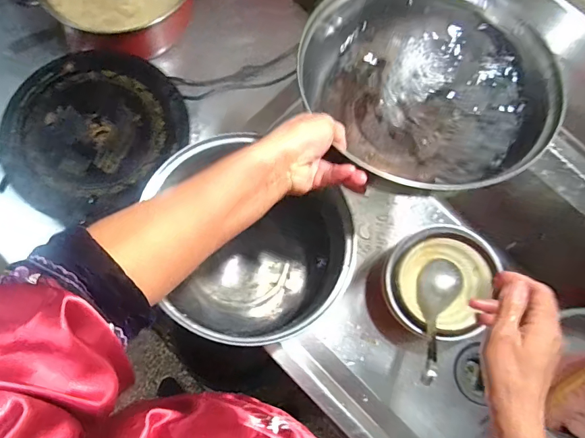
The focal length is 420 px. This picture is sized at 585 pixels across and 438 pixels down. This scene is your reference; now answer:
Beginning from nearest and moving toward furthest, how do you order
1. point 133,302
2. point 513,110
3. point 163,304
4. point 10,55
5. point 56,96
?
point 133,302 < point 163,304 < point 513,110 < point 56,96 < point 10,55

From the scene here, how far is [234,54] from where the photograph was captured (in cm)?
78.8

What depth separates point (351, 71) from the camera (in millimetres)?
560

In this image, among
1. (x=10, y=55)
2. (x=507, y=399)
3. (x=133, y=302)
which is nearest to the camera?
(x=133, y=302)

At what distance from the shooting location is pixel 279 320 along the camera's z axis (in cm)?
58.6

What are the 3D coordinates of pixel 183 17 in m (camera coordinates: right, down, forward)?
(-0.201, -0.357, 0.762)

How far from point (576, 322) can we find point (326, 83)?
2.310ft

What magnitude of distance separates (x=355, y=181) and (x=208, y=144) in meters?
0.20

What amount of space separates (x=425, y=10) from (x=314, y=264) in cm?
34.0

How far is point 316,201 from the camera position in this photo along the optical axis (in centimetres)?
62.2

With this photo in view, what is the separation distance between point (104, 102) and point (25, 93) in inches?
5.06

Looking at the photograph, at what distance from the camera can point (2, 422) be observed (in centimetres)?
16.1

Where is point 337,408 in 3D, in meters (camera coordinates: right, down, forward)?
(0.056, 0.256, 0.560)

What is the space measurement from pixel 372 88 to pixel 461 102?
0.10m

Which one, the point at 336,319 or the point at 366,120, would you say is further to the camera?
the point at 336,319

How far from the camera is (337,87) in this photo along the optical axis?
21.88 inches

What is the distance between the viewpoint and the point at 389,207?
0.92 m

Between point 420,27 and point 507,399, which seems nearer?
point 507,399

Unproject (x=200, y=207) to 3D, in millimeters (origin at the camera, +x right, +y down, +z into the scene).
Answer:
(-78, -8, 341)

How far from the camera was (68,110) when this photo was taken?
61.2 centimetres

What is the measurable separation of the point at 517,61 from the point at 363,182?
0.27 meters

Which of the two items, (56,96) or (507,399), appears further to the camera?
(56,96)

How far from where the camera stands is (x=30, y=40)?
70.6 cm
